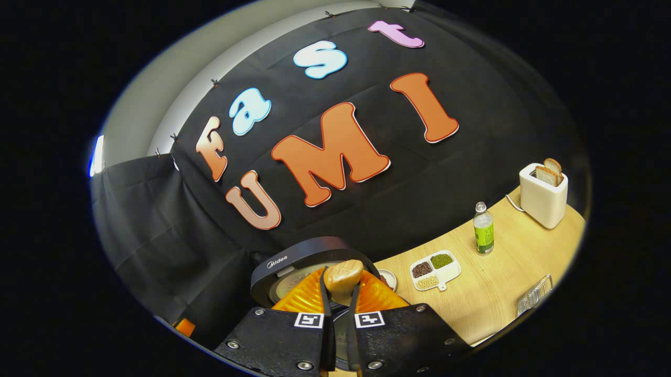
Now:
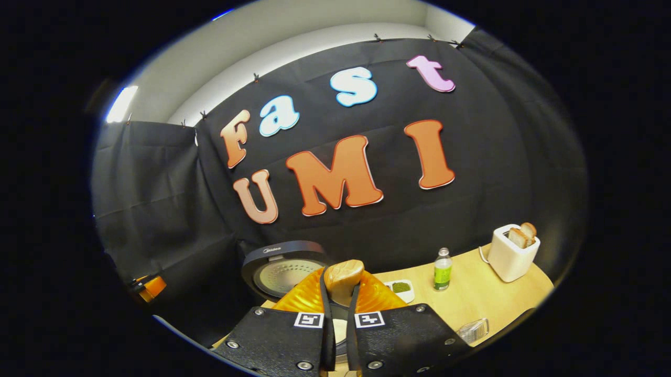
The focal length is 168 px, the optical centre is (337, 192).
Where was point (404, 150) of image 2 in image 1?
[396, 107]
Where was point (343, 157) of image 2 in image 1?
[332, 130]
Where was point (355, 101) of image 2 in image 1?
[327, 72]
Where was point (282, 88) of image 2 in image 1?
[245, 83]
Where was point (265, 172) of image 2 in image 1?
[252, 172]
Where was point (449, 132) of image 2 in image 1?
[435, 82]
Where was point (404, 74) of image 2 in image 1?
[369, 38]
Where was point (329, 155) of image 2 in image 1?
[316, 132]
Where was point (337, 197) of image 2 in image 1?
[339, 175]
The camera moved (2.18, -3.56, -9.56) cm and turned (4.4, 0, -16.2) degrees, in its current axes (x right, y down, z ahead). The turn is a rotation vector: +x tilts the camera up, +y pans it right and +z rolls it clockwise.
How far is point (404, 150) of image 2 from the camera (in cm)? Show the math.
In image 1: (396, 107)
Lens distortion: too large to triangulate
Estimated depth ≈ 60.5 cm
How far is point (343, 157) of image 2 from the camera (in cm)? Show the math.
In image 1: (332, 130)
Lens distortion: too large to triangulate
Estimated depth ≈ 67.6 cm
